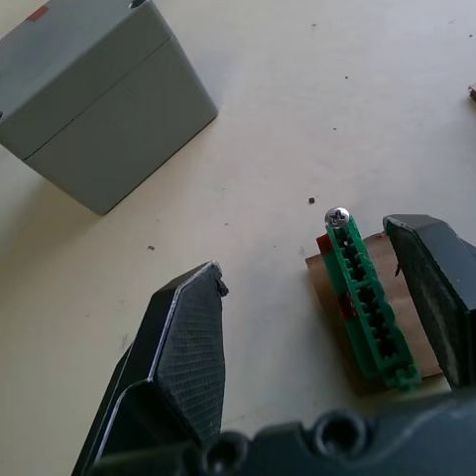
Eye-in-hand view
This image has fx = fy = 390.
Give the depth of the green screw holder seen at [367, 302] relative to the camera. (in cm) Depth: 10.8 cm.
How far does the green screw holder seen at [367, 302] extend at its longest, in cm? I'd guess 5.4 cm.
